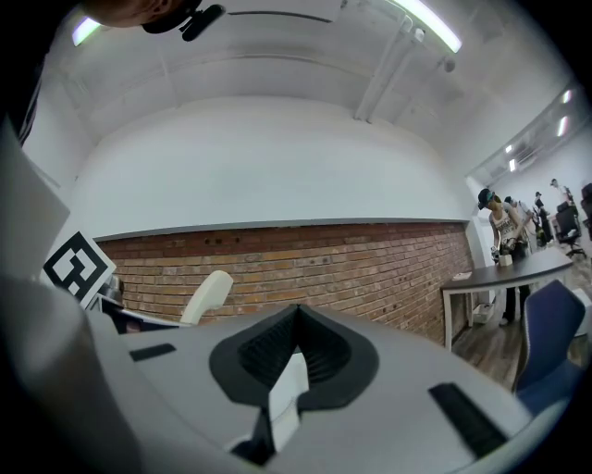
How much distance separates the camera from the spot at pixel (183, 176)?
Options: 107.5 centimeters | 75.3 centimeters | 52.8 centimeters | 37.0 centimeters
Answer: 75.3 centimeters
How much distance separates the camera from the spot at pixel (232, 269)?
Options: 76.7 centimeters | 322.3 centimeters | 157.3 centimeters
Answer: 76.7 centimeters
How much distance separates the camera from the handset at (207, 296)?
Options: 41.6 centimeters | 25.9 centimeters | 66.7 centimeters | 16.2 centimeters
Answer: 16.2 centimeters
How much distance separates the camera from the spot at pixel (375, 135)?
Options: 82.3 centimeters | 134.0 centimeters
Answer: 134.0 centimeters
How much distance separates the camera from the spot at pixel (280, 235)?
Options: 88.7 centimeters | 177.4 centimeters
Answer: 88.7 centimeters
How much distance separates the camera from the spot at pixel (238, 167)?
Options: 38.7 centimeters | 84.3 centimeters | 17.8 centimeters
Answer: 84.3 centimeters
